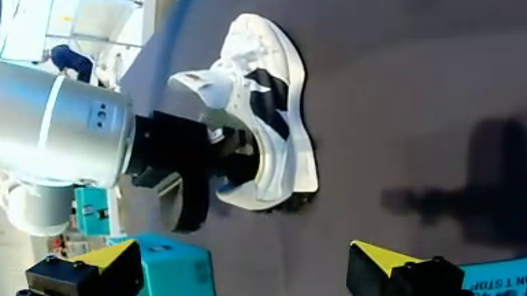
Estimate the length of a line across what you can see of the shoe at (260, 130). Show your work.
Physical size: about 22.0 cm
Endpoints: (223, 42), (289, 197)
Apparent size = sqrt((289 - 223)^2 + (197 - 42)^2) = 168 px
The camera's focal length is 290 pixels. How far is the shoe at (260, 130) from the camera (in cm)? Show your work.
Depth = focal length * physical size / apparent size = 290 * 22.0 / 168 = 38.0 cm
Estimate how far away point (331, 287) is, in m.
0.33
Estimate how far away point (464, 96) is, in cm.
22.1
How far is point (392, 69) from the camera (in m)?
0.29
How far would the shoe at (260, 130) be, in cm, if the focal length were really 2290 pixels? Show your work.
Depth = focal length * physical size / apparent size = 2290 * 22.0 / 168 = 299.9 cm
